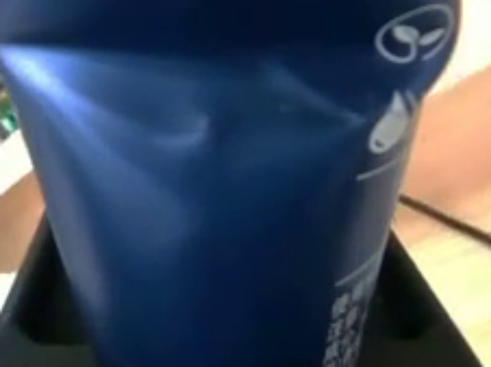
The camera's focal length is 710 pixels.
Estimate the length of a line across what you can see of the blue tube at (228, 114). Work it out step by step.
Actual span ~ 3.1 cm
Opposite edges: (20, 114), (418, 114)
Span in pixels = 418 - 20 = 398 px
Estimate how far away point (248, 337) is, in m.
0.061
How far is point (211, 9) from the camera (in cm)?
4.9
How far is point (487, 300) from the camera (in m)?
0.312
